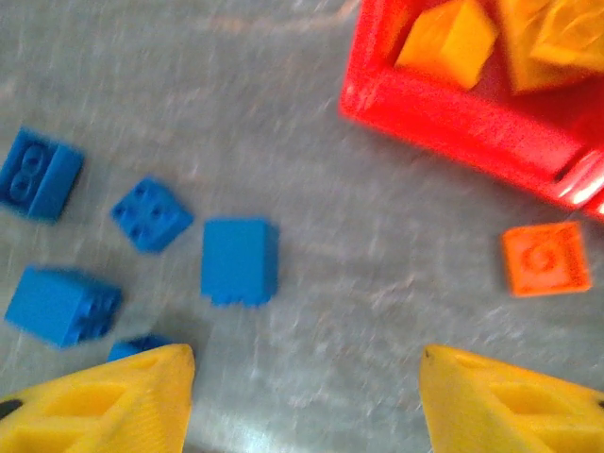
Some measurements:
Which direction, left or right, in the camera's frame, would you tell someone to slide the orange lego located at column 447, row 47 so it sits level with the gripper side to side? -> left
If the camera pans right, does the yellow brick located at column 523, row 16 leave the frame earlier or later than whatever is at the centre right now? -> later
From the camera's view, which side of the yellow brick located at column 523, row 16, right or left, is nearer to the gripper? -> left
